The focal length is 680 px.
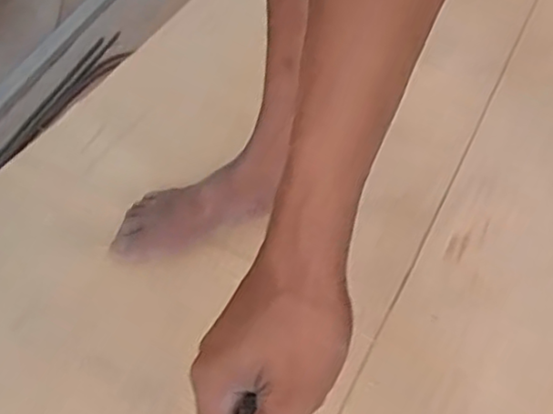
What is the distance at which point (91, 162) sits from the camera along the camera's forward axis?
0.794 meters

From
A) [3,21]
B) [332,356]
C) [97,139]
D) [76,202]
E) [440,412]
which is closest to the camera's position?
[332,356]

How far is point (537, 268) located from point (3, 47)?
0.912 meters

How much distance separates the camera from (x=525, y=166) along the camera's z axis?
2.686 feet

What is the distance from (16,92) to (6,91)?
0.65 inches

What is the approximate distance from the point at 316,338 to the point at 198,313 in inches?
12.56

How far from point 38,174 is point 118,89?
0.605ft

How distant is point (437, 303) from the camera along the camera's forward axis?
68.3 cm

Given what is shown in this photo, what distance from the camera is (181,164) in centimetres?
81.4

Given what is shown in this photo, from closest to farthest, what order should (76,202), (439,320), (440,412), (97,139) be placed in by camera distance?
(440,412), (439,320), (76,202), (97,139)

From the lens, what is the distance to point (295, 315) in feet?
1.078

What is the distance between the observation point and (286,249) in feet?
1.095

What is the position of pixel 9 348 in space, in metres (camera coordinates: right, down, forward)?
(-0.248, 0.131, 0.615)

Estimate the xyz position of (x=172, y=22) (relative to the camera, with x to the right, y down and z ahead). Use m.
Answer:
(-0.158, -0.281, 1.004)

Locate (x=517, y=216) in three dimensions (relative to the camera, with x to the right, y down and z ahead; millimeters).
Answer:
(251, 7, 769)

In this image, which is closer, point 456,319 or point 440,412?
point 440,412

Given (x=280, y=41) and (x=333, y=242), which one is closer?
(x=333, y=242)

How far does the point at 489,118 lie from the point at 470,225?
0.579ft

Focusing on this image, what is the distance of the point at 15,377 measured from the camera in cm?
59.6

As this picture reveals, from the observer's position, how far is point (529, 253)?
0.740m

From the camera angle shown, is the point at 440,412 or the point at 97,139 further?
the point at 97,139

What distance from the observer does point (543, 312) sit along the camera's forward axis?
0.690m

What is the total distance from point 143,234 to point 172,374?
0.158 metres
